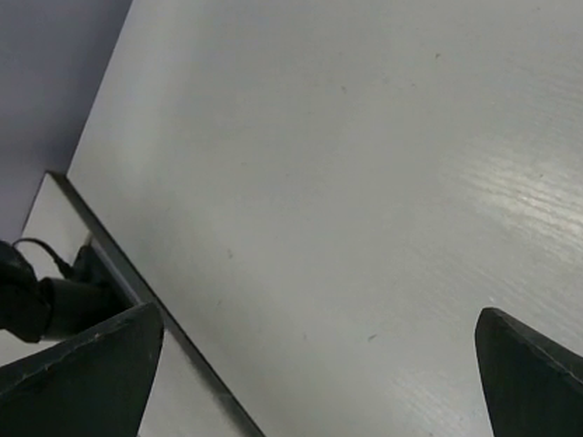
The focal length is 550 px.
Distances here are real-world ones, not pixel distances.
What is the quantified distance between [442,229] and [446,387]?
0.291 feet

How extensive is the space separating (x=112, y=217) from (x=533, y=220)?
482mm

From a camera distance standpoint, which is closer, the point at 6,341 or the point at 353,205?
the point at 353,205

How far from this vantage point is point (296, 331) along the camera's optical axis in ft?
1.245

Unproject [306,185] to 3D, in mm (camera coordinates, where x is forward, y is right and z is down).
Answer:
(405, 11, -24)

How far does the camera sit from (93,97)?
30.51 inches

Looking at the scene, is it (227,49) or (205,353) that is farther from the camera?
(227,49)

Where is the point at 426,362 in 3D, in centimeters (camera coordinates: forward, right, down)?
(29.9, 7.6, 8.0)

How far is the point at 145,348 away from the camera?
0.464 feet

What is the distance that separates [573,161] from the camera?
263 mm

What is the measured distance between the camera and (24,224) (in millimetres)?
797

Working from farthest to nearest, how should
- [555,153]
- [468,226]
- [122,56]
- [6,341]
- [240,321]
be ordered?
1. [6,341]
2. [122,56]
3. [240,321]
4. [468,226]
5. [555,153]

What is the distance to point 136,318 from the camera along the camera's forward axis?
0.450 ft

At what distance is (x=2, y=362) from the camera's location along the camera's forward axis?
0.774 metres

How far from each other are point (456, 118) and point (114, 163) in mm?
451

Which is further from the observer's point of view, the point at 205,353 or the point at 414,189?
the point at 205,353

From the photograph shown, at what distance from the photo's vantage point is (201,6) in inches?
22.97

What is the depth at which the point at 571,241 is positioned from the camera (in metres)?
0.255

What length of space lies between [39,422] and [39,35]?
720 millimetres

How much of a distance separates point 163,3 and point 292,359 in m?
0.462

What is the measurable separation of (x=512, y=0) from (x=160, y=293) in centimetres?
38.0

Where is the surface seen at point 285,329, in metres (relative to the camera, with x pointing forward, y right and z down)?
(0.388, -0.004, 0.079)

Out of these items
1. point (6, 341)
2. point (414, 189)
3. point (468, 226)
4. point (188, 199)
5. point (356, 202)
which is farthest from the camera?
point (6, 341)
